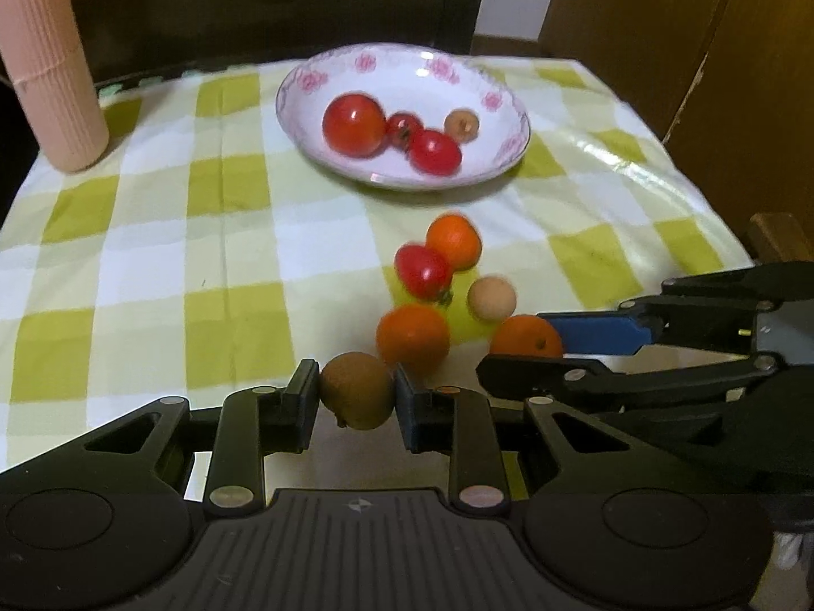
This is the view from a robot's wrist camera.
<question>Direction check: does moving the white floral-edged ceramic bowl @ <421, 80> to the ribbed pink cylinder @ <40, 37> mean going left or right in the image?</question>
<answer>left</answer>
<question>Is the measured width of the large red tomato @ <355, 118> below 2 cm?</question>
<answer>no</answer>
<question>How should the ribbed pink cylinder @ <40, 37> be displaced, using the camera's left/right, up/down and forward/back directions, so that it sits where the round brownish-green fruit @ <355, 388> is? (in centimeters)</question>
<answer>20.3 right, 19.1 down, 4.2 back</answer>
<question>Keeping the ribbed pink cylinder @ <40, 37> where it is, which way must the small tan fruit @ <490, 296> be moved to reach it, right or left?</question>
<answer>left</answer>
